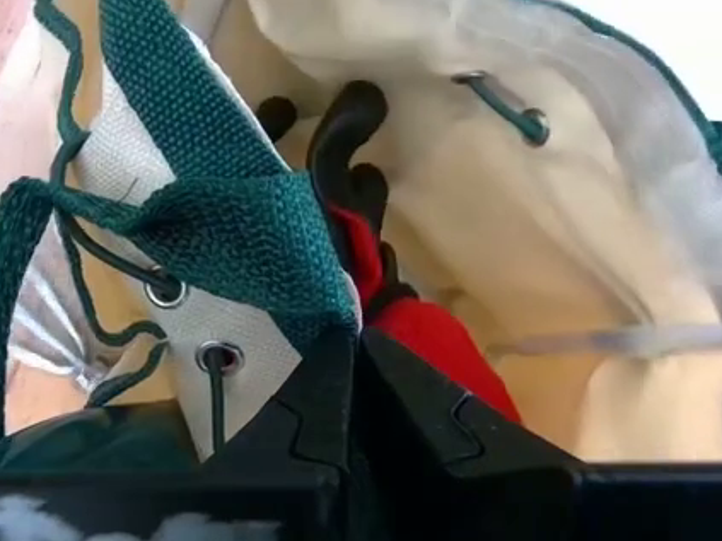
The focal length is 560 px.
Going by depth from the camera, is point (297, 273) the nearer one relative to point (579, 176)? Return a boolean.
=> True
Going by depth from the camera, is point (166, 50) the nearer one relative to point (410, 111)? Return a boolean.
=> True
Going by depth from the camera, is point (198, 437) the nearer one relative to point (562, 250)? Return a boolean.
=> True
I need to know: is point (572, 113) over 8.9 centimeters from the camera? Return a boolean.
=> True
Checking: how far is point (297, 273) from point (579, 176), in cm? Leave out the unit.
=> 11.2
